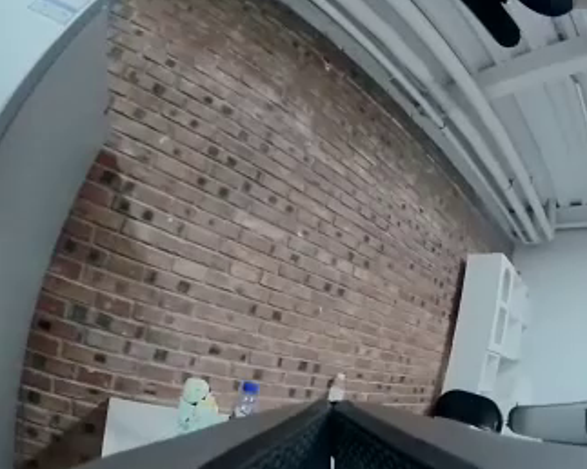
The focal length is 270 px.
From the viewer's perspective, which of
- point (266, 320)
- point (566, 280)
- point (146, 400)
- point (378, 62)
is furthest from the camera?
point (566, 280)

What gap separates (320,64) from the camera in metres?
1.258

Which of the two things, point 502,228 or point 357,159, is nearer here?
point 357,159

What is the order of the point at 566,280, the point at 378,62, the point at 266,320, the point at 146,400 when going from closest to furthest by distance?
the point at 146,400
the point at 266,320
the point at 378,62
the point at 566,280

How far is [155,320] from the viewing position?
31.27 inches

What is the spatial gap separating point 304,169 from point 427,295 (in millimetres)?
1071

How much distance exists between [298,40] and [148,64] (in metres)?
0.710

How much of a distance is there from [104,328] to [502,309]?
2137 millimetres

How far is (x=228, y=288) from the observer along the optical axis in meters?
0.929

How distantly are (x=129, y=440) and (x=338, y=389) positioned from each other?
840mm

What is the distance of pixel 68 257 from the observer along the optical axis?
0.692 m

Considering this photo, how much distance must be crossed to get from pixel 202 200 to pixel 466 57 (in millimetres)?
1771

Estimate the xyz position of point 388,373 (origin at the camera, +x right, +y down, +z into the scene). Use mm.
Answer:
(498, 739, 1286)

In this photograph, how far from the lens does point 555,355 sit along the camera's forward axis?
5.481ft

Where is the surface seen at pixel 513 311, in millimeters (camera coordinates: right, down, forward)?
(1639, 542, 1617)

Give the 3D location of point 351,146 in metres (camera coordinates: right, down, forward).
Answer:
(0.276, -0.434, 1.302)

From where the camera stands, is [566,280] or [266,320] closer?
[266,320]

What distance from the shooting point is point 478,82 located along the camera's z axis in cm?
140.2

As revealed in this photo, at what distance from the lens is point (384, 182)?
1396 millimetres

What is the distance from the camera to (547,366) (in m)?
1.675

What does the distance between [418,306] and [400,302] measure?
184mm

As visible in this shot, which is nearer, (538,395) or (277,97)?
(277,97)

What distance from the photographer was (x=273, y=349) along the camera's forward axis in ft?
3.225
